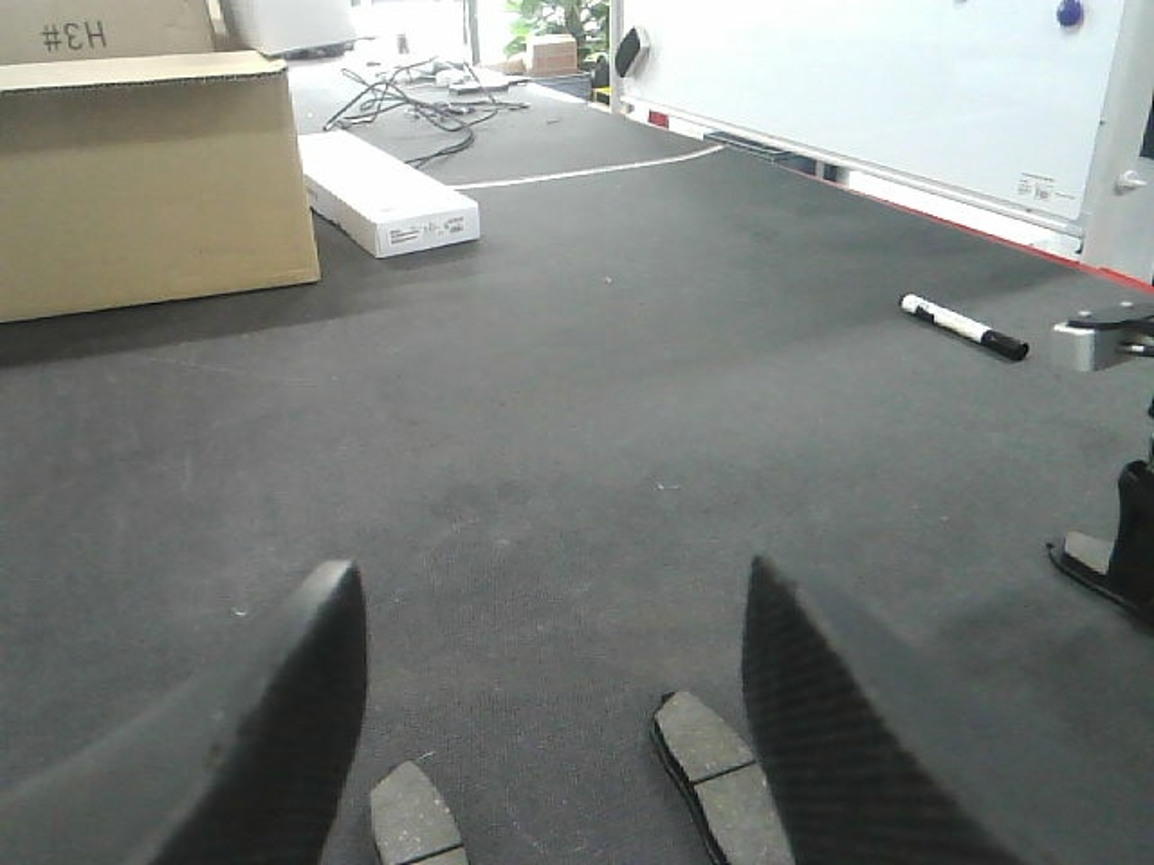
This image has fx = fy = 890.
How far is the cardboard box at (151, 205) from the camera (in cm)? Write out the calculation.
Actual size ≈ 24.9 cm
Opposite edges: (138, 58), (160, 300)
Size in pixels = √((160 - 138)² + (300 - 58)²) = 243 px
Distance = focal length · actual size / size in pixels = 890 · 24.9 / 243 = 91.2 cm
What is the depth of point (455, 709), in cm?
44.5
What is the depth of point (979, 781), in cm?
7.2
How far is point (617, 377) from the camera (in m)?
0.768
